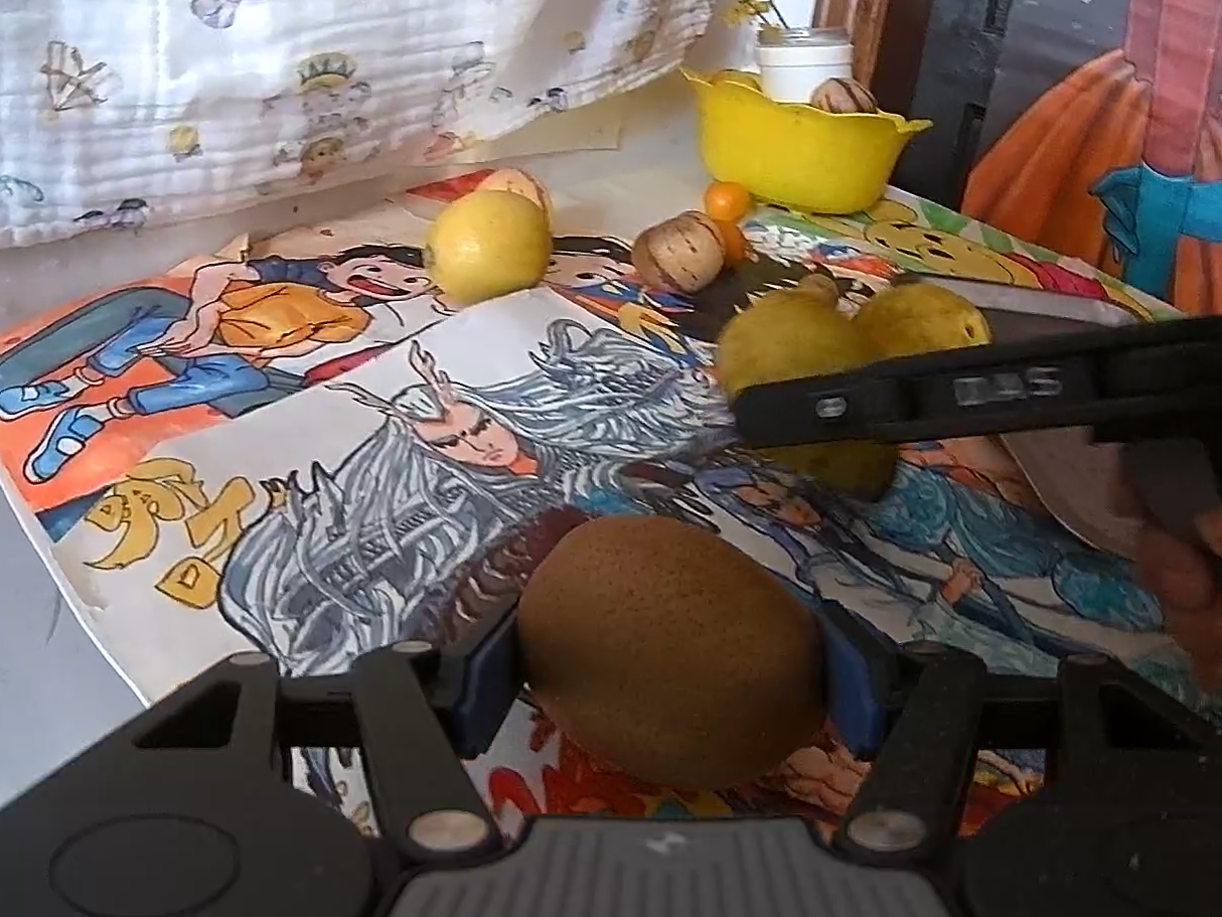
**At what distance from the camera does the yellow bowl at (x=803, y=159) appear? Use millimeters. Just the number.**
553

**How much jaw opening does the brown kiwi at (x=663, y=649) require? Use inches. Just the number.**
2.3

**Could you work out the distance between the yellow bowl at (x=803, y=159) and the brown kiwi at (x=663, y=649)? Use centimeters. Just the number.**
51.2

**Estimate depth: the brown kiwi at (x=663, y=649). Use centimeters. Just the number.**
11.9

